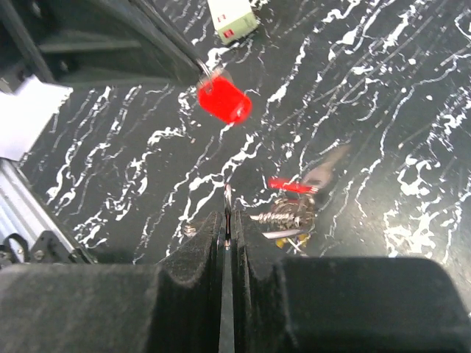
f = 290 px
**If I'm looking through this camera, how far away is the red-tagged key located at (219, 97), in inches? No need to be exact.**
7 inches

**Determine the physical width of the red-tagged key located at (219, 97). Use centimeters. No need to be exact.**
2 centimeters

